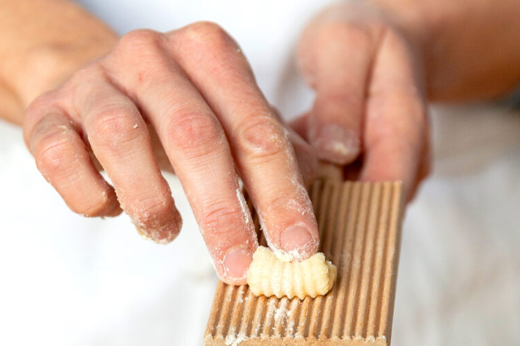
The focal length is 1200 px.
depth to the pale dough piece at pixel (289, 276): 39.1 centimeters
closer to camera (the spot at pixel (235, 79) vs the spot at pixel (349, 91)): The spot at pixel (235, 79)
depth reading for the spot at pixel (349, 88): 47.8 centimeters
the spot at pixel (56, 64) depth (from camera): 43.3 centimeters
